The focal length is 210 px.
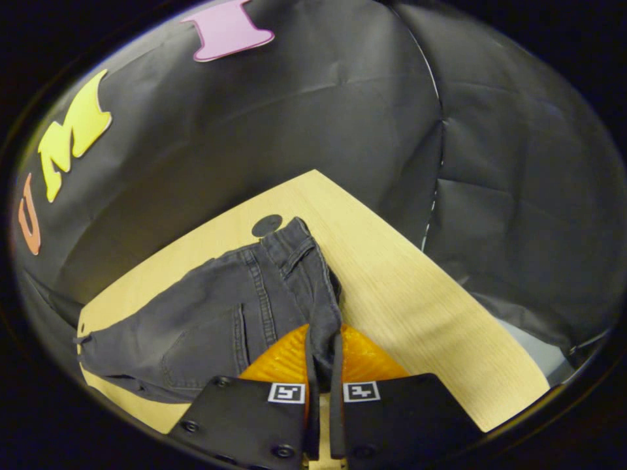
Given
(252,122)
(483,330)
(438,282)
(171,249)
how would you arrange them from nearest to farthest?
(483,330) < (438,282) < (252,122) < (171,249)

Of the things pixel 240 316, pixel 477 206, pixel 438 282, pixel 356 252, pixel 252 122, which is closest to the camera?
pixel 438 282

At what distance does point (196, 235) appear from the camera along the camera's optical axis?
39.1 centimetres

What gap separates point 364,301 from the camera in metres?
0.16

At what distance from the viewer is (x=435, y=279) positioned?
151 mm

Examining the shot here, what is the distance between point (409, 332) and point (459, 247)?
2.269ft

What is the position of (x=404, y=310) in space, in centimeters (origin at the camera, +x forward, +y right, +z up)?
(14.2, 7.0, -6.6)

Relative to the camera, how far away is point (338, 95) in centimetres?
35.5

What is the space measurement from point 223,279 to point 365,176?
0.40m

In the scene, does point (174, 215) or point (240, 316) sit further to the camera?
point (174, 215)

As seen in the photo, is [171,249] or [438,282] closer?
[438,282]

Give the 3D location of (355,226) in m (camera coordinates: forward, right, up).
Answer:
(0.243, 0.049, 0.011)

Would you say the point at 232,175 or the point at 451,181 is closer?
the point at 232,175

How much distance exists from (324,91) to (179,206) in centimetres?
41.9

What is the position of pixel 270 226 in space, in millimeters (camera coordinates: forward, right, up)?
(316, -66, 15)

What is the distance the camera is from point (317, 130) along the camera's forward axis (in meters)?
0.40

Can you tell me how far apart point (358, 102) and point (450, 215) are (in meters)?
0.50

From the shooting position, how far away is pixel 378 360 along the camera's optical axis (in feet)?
0.28

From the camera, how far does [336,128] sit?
0.40 metres

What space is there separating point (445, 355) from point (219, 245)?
0.34m

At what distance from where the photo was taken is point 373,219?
0.24 m

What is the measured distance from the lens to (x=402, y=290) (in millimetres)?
156

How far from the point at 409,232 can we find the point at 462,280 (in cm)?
35.4
